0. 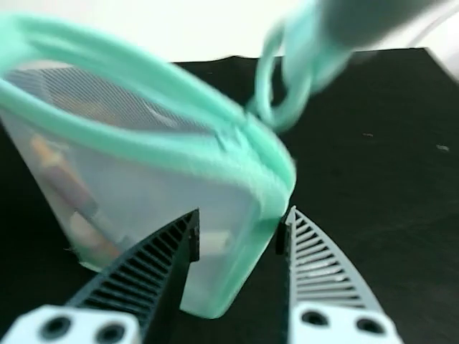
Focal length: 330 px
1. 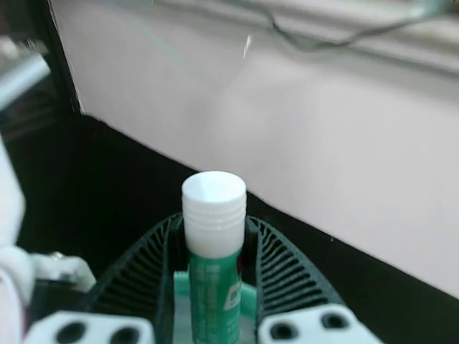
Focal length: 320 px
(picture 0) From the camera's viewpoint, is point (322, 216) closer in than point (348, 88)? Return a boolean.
true
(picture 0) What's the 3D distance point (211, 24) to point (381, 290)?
roughly 364 mm
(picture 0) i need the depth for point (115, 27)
roughly 382 mm
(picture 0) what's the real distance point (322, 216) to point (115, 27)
roughly 317 mm
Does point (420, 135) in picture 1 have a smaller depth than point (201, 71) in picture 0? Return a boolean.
true
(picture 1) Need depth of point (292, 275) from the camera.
roughly 95 mm
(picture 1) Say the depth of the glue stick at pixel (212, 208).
roughly 108 mm
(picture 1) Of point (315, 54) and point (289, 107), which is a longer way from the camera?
point (289, 107)
